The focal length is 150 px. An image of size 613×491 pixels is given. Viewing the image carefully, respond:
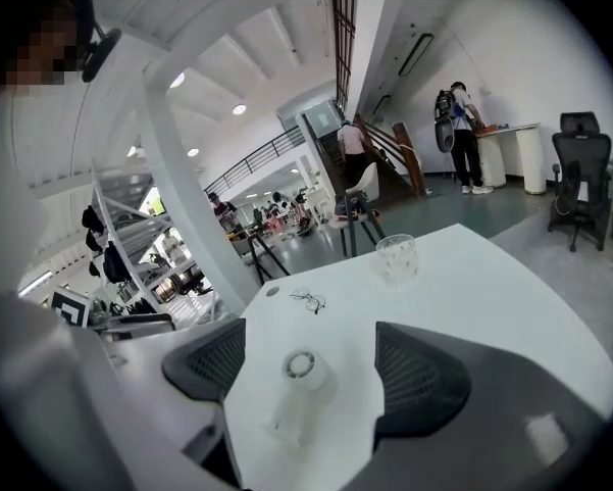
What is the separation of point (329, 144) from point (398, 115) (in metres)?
2.386

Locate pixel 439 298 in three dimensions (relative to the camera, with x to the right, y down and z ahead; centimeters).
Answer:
(25.5, 10.2, 23.1)

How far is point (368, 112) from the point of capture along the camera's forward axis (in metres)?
3.523

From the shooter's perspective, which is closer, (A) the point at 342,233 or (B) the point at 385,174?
(A) the point at 342,233

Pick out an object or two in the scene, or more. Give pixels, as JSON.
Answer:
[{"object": "fan", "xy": [296, 399]}]

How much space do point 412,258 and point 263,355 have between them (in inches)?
15.66

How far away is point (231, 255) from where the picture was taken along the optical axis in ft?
3.836

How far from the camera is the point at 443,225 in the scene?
1218mm

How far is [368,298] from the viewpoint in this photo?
0.330 metres

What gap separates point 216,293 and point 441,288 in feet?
4.692

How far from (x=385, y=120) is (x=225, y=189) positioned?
6.589 m

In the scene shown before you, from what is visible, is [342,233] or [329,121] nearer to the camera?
[342,233]

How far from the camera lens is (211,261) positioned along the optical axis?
3.325ft

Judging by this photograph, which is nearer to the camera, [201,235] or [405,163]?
[201,235]

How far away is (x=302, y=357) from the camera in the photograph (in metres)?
0.222

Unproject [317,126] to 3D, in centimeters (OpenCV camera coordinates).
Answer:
(41.0, -448.8, 490.1)

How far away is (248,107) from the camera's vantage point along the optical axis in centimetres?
457.4

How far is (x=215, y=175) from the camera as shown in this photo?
5613 mm
